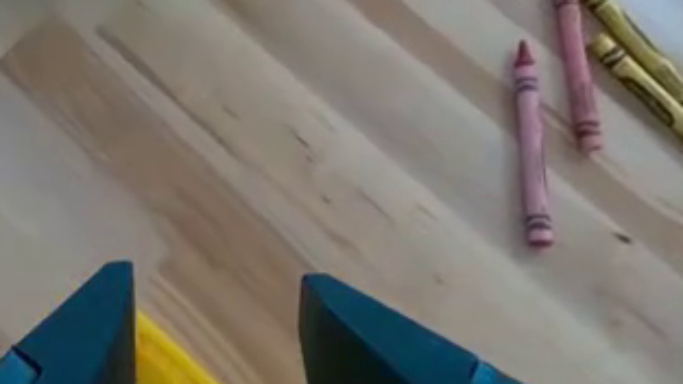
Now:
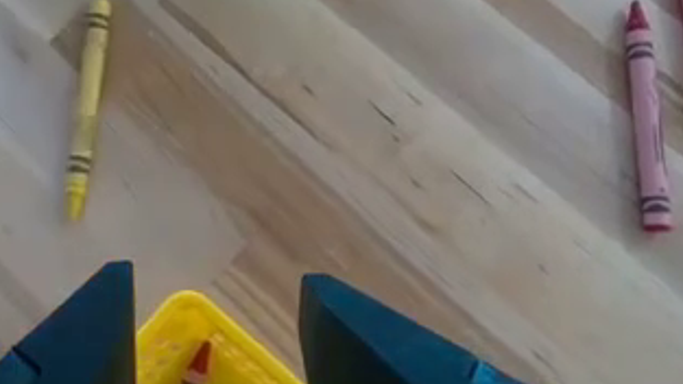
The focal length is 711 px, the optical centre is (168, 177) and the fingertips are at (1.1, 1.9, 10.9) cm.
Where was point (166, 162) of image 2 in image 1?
[98, 175]
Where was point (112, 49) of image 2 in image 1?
[52, 71]
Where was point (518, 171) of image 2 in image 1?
[419, 191]
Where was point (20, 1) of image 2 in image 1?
out of view
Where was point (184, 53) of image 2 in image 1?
[118, 77]
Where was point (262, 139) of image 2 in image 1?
[187, 156]
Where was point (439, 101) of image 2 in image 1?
[350, 126]
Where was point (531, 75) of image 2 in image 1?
[431, 104]
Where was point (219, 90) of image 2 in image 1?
[149, 111]
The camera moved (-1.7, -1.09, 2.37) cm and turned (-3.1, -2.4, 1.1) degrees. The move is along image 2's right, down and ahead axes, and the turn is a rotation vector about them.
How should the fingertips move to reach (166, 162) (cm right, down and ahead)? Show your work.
Same point in image 1: (98, 175)
Lens distortion: small
With the camera's turn undone = (98, 175) rotated by (3.1, 2.4, -1.1) degrees = (127, 138)
Shift in x = 127 − 166 = -39 px
Pixels from centre = 127 − 168 = -41 px
Depth = (focal length × move right − pixels from centre × move ahead) ÷ shift = (711 × (-1.7) − (-41) × 2.37) ÷ (-39) = (-1208.7 − (-97.17)) ÷ (-39) = -1111.53 ÷ (-39) = 28.5 cm
Right of the camera = (x − centre x) × depth ÷ focal length = (166 − 168) × 28.5 ÷ 711 = -0.1 cm
Down from the camera = (y − centre y) × depth ÷ focal length = (162 − 177) × 28.5 ÷ 711 = -0.6 cm
Offset = (right, down, depth) − fingertips = (-0.1, -0.6, 28.5) − (1.1, 1.9, 10.9) = (-1.2, -2.5, 17.6) cm
Would closing now pinch that exact spot? no
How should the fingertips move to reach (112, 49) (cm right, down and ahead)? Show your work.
Same point in image 1: (52, 71)
Lens distortion: small
With the camera's turn undone = (52, 71) rotated by (3.1, 2.4, -1.1) degrees = (79, 34)
Shift in x = 79 − 112 = -33 px
Pixels from centre = 79 − 168 = -89 px
Depth = (focal length × move right − pixels from centre × move ahead) ÷ shift = (711 × (-1.7) − (-89) × 2.37) ÷ (-33) = (-1208.7 − (-210.93)) ÷ (-33) = -997.77 ÷ (-33) = 30.2 cm
Right of the camera = (x − centre x) × depth ÷ focal length = (112 − 168) × 30.2 ÷ 711 = -2.4 cm
Down from the camera = (y − centre y) × depth ÷ focal length = (49 − 177) × 30.2 ÷ 711 = -5.4 cm
Offset = (right, down, depth) − fingertips = (-2.4, -5.4, 30.2) − (1.1, 1.9, 10.9) = (-3.5, -7.3, 19.3) cm
Would closing now pinch that exact spot? no
